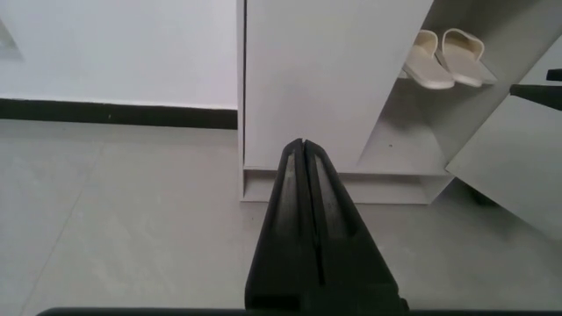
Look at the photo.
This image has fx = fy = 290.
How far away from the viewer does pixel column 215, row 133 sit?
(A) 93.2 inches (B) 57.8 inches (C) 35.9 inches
C
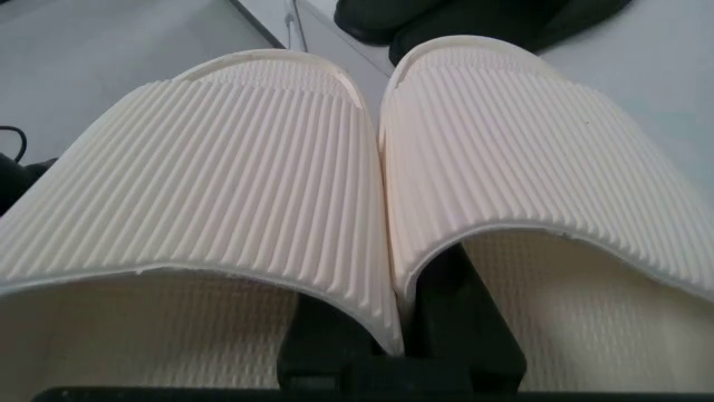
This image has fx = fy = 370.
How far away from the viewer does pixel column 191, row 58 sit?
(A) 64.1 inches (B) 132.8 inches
A
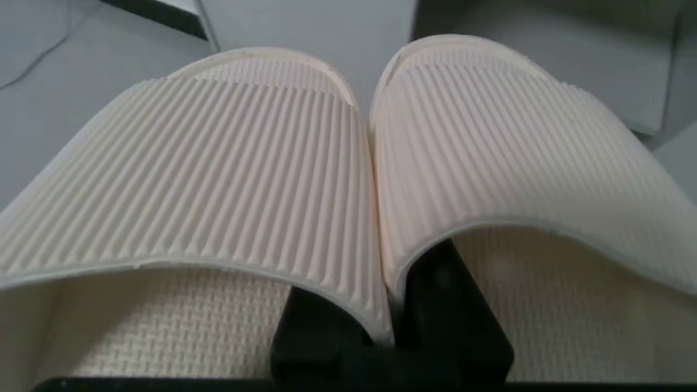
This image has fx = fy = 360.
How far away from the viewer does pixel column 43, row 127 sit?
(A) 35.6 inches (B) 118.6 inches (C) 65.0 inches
A
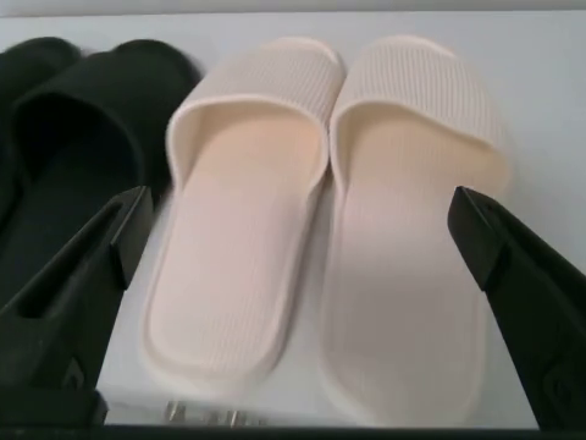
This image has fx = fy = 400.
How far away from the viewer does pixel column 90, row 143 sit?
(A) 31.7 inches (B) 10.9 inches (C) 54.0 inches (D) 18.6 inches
B
